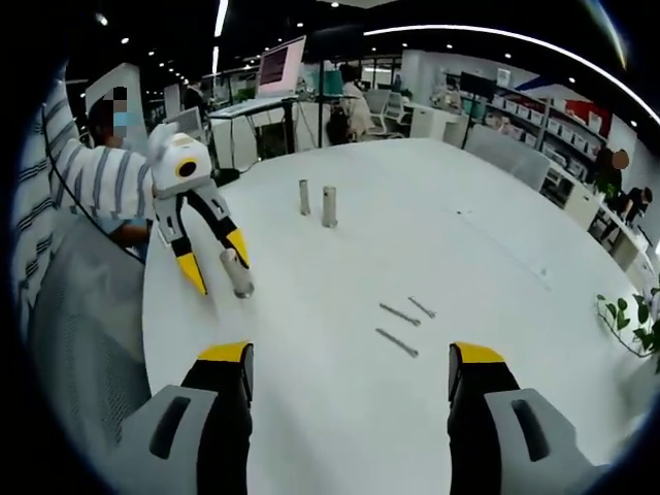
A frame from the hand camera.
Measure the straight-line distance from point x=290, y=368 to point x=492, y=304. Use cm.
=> 26.5 cm.
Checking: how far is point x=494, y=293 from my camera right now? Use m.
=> 0.254 m.
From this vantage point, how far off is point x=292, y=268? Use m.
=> 0.281 m.
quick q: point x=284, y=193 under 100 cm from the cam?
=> Yes.
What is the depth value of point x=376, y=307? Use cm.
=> 24.1 cm.
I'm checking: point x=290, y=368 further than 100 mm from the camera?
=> Yes.
